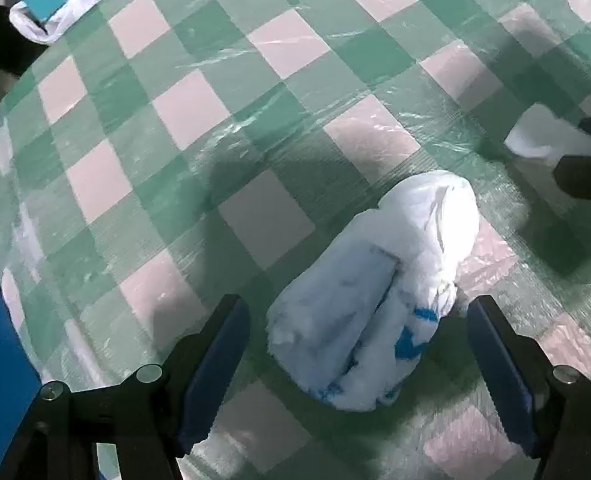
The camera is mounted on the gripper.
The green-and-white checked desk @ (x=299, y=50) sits 16.6 cm from the camera.
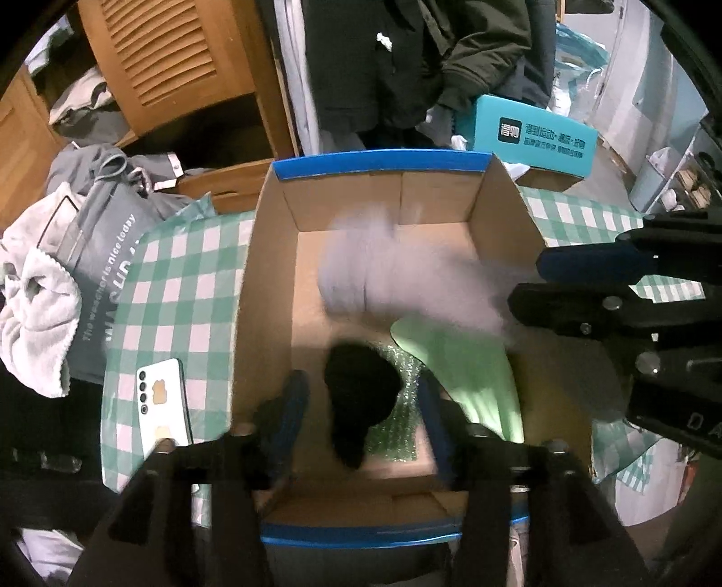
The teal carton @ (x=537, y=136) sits 39.6 cm from the camera.
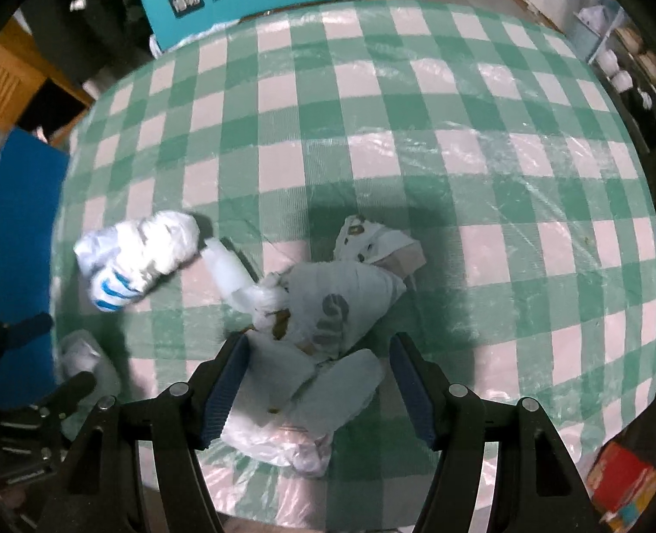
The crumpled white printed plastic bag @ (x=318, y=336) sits 10.9 cm from the camera.
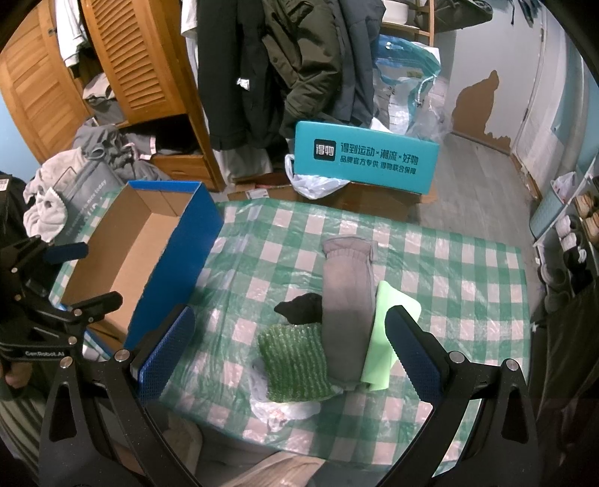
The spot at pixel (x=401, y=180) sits 49.7 cm from the camera.
